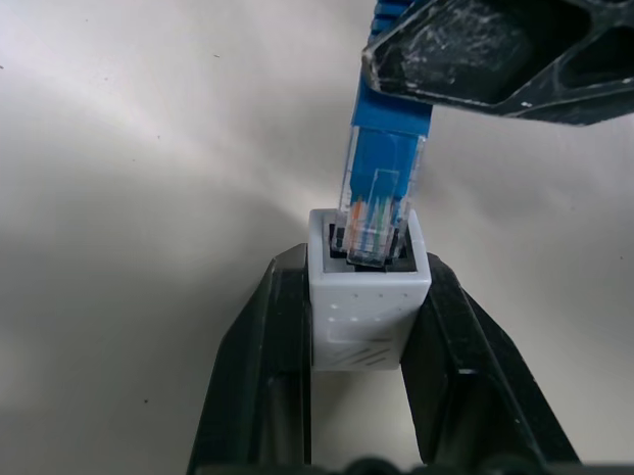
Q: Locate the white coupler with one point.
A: (x=366, y=295)
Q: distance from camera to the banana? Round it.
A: I can't answer that: there isn't a banana in the photo.
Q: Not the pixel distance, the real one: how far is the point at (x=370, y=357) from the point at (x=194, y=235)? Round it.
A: About 5 centimeters, straight-line.
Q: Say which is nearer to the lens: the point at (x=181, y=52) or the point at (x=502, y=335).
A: The point at (x=502, y=335) is in front.
